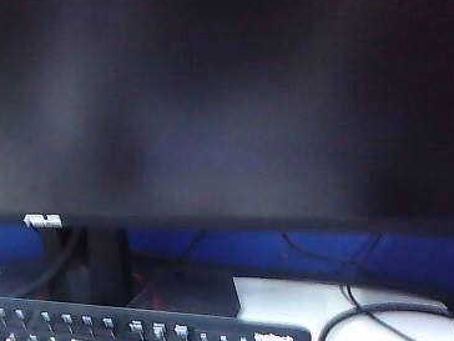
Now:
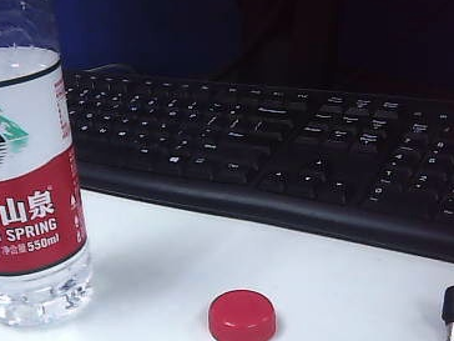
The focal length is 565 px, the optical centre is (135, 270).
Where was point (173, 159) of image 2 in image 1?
out of view
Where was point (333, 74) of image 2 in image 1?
[131, 281]
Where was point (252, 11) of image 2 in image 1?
[49, 244]
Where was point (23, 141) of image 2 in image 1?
out of view
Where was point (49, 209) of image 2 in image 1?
out of view
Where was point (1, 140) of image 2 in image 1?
out of view
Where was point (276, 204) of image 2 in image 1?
out of view
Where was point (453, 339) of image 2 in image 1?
out of view
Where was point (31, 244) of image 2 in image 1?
out of view
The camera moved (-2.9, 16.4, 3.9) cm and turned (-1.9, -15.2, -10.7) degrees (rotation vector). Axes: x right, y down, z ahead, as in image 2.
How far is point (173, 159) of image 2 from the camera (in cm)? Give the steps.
Same point in image 1: out of view, so can't triangulate
Depth ≈ 39.5 cm
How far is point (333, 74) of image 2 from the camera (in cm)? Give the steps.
Same point in image 1: (131, 281)
Lens distortion: small
Corrected for the turn = (131, 281) rotated by (1.9, 15.2, 10.7) degrees = (283, 276)
Parallax in y = 276 − 74 = 202 px
Pixels from centre = 276 − 270 = 6 px
Depth = (focal length × move down − pixels from centre × move ahead) ÷ parallax = (565 × 16.4 − 6 × 3.9) ÷ 202 = (9266 − 23.4) ÷ 202 = 9242.6 ÷ 202 = 45.8 cm
